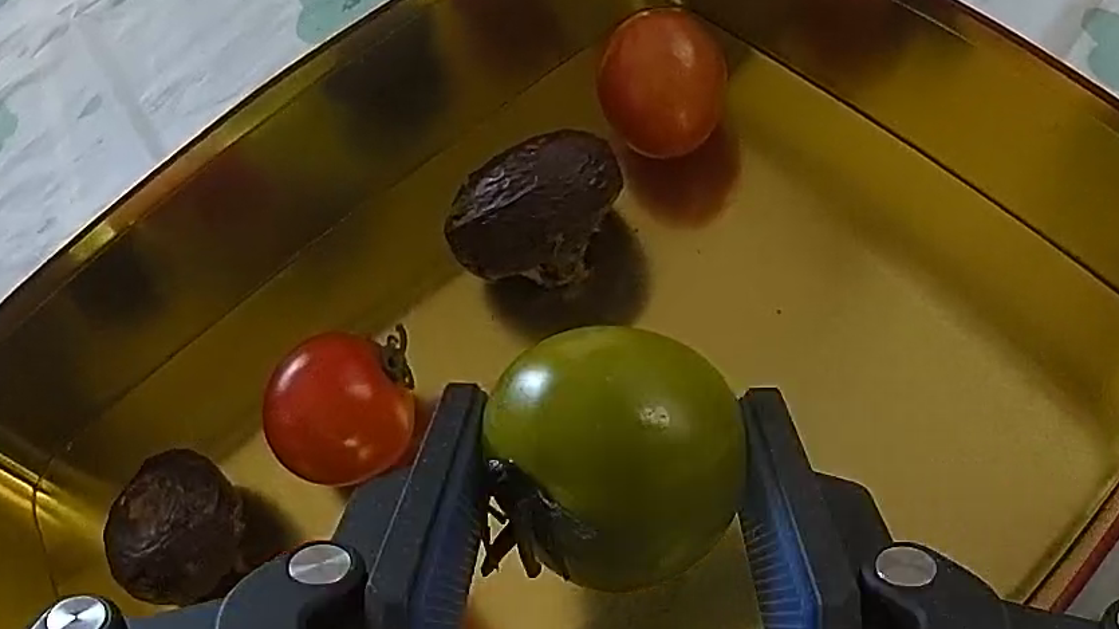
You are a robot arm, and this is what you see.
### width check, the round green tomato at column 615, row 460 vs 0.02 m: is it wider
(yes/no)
Yes

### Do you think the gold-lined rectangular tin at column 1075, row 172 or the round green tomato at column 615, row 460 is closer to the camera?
Between the gold-lined rectangular tin at column 1075, row 172 and the round green tomato at column 615, row 460, the lens is nearest to the round green tomato.

